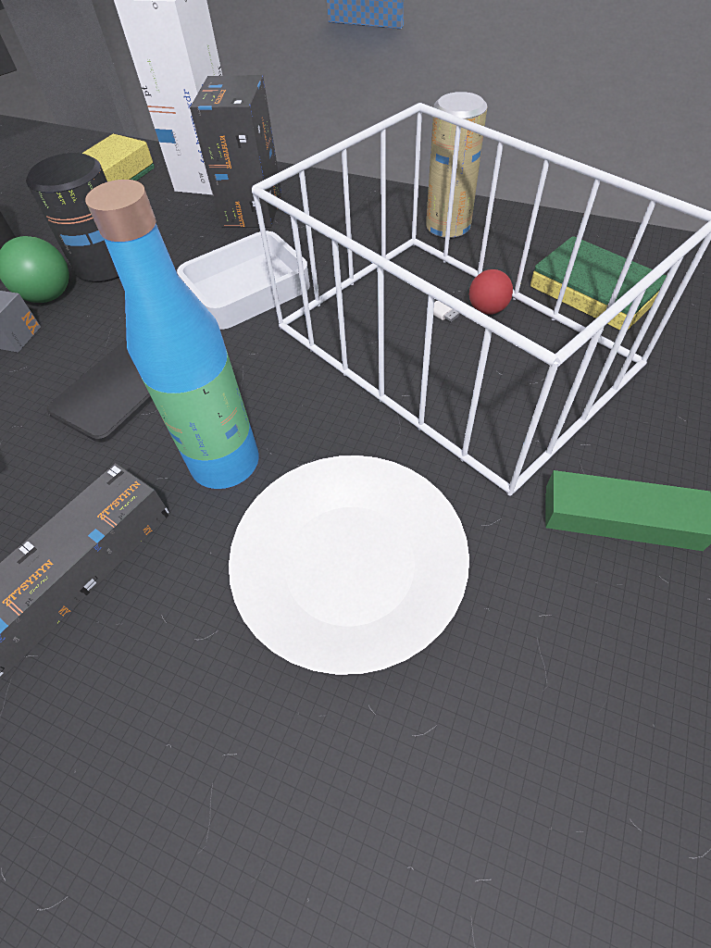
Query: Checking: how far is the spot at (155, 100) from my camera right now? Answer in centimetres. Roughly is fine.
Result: I'd say 64 centimeters.
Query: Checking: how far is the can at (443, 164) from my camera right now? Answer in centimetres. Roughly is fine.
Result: I'd say 57 centimeters.
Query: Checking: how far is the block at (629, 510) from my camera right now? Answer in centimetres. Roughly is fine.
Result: I'd say 40 centimeters.
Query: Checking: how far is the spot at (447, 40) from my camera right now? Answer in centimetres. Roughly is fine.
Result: I'd say 259 centimeters.
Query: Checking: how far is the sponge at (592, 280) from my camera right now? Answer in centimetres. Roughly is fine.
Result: I'd say 55 centimeters.
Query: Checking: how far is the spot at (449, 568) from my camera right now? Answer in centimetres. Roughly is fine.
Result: I'd say 39 centimeters.
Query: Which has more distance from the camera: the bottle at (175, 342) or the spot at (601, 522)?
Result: It's the spot at (601, 522).
